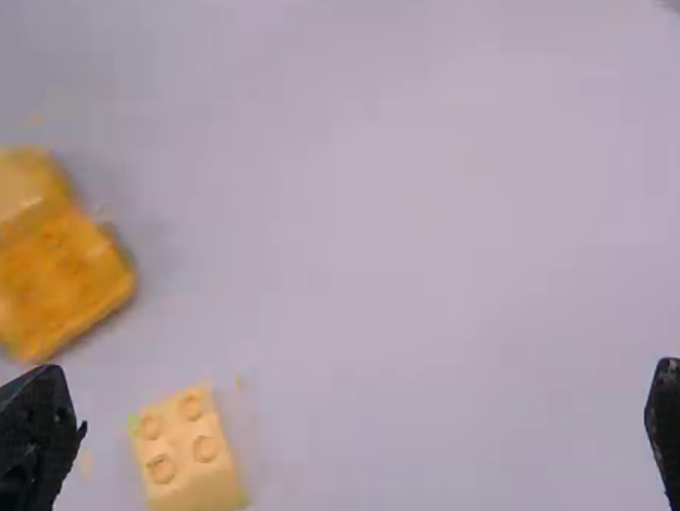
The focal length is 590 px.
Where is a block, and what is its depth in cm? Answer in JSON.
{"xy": [194, 487], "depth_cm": 21.6}
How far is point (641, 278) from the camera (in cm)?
32.2
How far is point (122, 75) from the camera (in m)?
0.344
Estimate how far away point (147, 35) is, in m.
0.364
